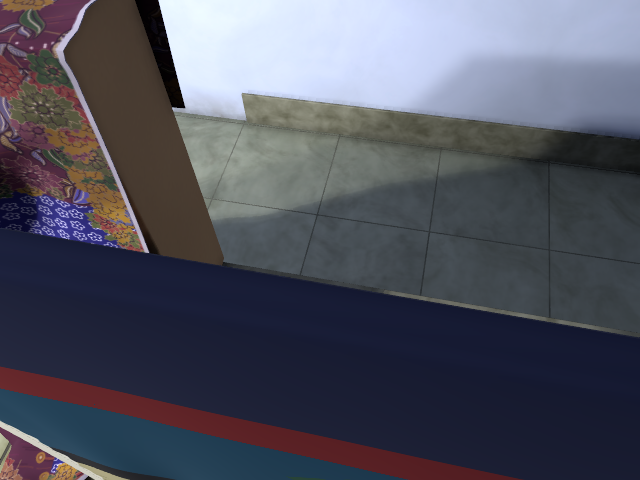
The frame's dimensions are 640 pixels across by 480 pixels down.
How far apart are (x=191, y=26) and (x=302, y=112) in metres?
0.51

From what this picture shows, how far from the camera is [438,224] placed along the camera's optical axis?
195.5 cm

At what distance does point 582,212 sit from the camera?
1.96m

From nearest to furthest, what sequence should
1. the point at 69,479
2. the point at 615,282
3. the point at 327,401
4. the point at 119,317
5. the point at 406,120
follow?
the point at 119,317 → the point at 327,401 → the point at 69,479 → the point at 615,282 → the point at 406,120

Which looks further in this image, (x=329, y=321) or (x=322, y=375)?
(x=322, y=375)

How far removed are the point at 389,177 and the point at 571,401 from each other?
1.92 meters

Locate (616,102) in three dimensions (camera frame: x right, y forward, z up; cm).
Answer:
(97.7, 184.0, 45.3)

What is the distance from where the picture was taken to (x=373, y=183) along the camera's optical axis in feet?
6.81

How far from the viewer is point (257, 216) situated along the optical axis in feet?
6.60

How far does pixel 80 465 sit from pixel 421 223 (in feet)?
4.90

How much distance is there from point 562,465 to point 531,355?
100 mm

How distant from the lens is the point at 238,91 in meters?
2.18

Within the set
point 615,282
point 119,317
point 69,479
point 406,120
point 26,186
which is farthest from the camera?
point 406,120

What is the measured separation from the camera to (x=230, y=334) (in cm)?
21.8

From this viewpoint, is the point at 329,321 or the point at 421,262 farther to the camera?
the point at 421,262

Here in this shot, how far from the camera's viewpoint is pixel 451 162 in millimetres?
2116

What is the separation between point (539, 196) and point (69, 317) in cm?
198.5

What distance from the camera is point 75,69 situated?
1.745 feet

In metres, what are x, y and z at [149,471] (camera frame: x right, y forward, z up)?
(-0.171, 0.560, -0.232)

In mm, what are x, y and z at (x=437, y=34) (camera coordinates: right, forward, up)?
(375, 1783, 656)

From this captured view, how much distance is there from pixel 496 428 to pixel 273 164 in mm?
1968

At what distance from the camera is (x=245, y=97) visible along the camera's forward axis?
2177 millimetres

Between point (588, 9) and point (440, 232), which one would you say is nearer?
point (588, 9)
